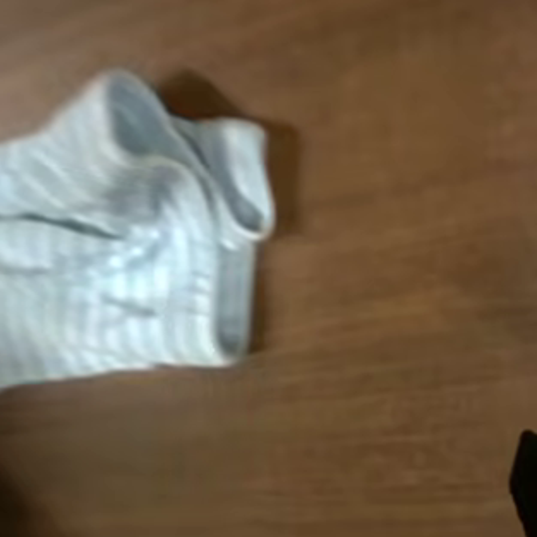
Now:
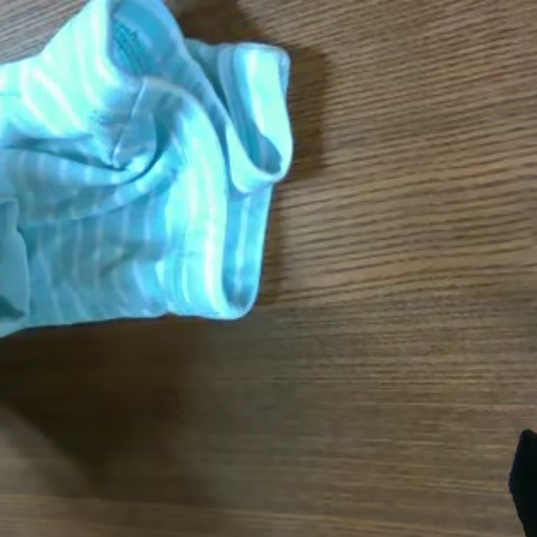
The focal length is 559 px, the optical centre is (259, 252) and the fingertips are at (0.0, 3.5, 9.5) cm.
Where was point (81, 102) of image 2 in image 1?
[85, 177]
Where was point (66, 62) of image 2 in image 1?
[66, 143]
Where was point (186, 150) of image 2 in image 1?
[177, 215]
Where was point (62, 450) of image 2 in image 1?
[49, 509]
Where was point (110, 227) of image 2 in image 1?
[107, 289]
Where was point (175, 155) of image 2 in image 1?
[168, 220]
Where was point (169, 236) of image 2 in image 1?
[164, 294]
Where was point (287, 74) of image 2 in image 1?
[265, 146]
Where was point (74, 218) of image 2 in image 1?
[72, 282]
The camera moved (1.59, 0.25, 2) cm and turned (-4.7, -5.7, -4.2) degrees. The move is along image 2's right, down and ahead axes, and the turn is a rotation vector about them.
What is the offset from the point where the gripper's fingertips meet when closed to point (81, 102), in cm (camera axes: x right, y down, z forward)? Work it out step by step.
In image 1: (85, 177)
Lens distortion: small
Without the rotation = (85, 177) rotated by (4.7, 5.7, 4.2) degrees = (150, 122)
Shift in x = 150 − 81 = 69 px
Pixels from centre = 150 − 259 = -109 px
Depth = (focal length × move right − pixels from centre × move ahead) / shift = (559 × 1.59 − (-109) × 2) / 69 = (888.81 − (-218)) / 69 = 1106.81 / 69 = 16.0 cm
Right of the camera = (x − centre x) × depth / focal length = (81 − 259) × 16.0 / 559 = -5.1 cm
Down from the camera = (y − centre y) × depth / focal length = (102 − 252) × 16.0 / 559 = -4.3 cm
Offset = (right, down, depth) − fingertips = (-5.1, -4.3, 16.0) − (0.0, 3.5, 9.5) = (-5.1, -7.8, 6.5) cm
Would closing now pinch that exact spot? no
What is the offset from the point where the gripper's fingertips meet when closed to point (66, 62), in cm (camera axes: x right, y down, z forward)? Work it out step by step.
In image 1: (66, 143)
Lens distortion: small
Without the rotation = (66, 143) rotated by (4.7, 5.7, 4.2) degrees = (133, 86)
Shift in x = 133 − 66 = 67 px
Pixels from centre = 133 − 259 = -126 px
Depth = (focal length × move right − pixels from centre × move ahead) / shift = (559 × 1.59 − (-126) × 2) / 67 = (888.81 − (-252)) / 67 = 1140.81 / 67 = 17.0 cm
Right of the camera = (x − centre x) × depth / focal length = (66 − 259) × 17.0 / 559 = -5.9 cm
Down from the camera = (y − centre y) × depth / focal length = (62 − 252) × 17.0 / 559 = -5.8 cm
Offset = (right, down, depth) − fingertips = (-5.9, -5.8, 17.0) − (0.0, 3.5, 9.5) = (-5.9, -9.3, 7.5) cm
Would closing now pinch that exact spot? no
